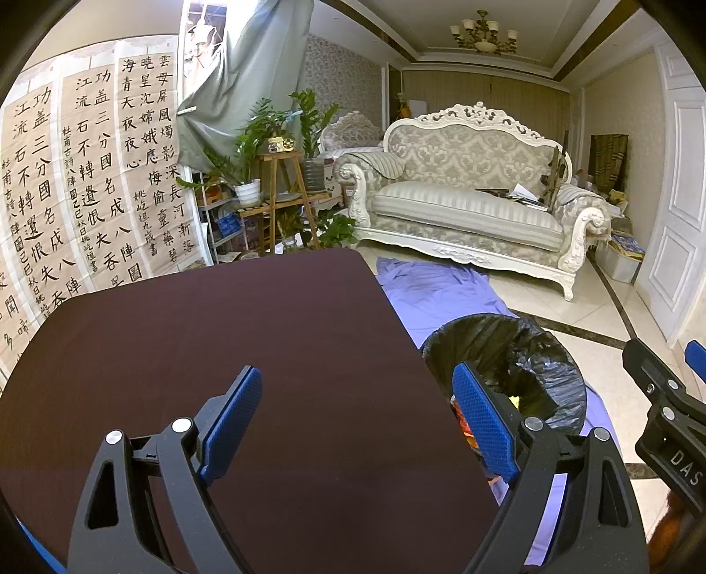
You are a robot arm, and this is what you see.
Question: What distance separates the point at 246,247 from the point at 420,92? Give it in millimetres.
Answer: 4965 millimetres

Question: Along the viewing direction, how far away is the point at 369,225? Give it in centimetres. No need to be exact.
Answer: 180 centimetres

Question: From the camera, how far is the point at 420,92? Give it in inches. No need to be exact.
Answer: 166 inches

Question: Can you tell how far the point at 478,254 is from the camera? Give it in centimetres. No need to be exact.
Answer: 156 centimetres

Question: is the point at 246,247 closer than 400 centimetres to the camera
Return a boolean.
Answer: true

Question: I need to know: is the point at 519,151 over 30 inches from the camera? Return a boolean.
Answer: true

